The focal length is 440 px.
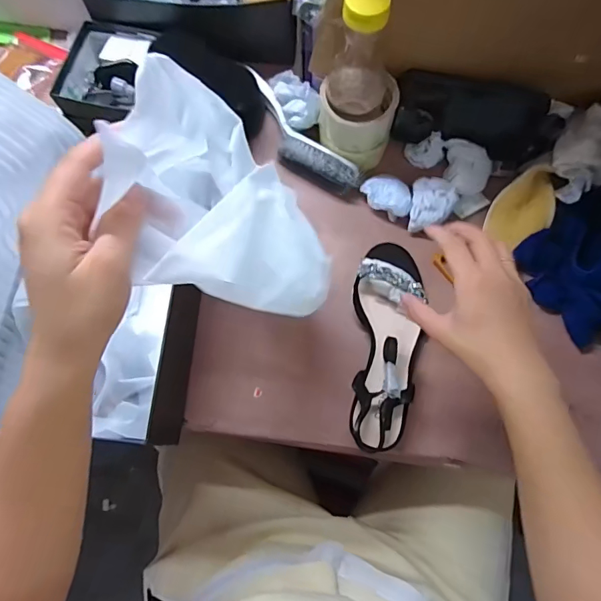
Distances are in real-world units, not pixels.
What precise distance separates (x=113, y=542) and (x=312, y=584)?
2.826ft

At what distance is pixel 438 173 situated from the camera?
21.38 inches

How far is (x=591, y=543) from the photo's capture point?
0.955 feet

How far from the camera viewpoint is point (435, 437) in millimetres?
461

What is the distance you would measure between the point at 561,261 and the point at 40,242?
0.487 metres

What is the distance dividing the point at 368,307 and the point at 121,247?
29.6 centimetres

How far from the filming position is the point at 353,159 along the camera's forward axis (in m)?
0.517

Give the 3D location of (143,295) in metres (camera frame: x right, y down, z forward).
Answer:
(-0.177, -0.006, 0.498)

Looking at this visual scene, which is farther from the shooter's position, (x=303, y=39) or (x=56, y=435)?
(x=303, y=39)

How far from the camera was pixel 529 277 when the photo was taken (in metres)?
0.494

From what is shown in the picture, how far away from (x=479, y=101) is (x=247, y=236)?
0.808 metres

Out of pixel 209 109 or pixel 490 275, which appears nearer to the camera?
pixel 209 109

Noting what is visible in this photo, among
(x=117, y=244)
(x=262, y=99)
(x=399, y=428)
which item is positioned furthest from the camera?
(x=262, y=99)

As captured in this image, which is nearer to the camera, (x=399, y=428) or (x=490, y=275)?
(x=490, y=275)

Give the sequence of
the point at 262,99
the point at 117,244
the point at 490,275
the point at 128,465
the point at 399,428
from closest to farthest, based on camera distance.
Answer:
the point at 117,244
the point at 490,275
the point at 399,428
the point at 262,99
the point at 128,465

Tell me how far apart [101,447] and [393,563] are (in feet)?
2.629

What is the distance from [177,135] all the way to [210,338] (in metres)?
0.251

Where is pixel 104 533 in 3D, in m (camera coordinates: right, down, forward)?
(-0.465, 0.552, 1.044)

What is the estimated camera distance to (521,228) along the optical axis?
0.502 meters

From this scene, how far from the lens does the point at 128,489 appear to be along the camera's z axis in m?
1.048

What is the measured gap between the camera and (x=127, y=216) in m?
0.243

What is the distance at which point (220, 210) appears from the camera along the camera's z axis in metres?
0.245

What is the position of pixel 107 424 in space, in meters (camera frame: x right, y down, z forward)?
(-0.178, 0.114, 0.406)
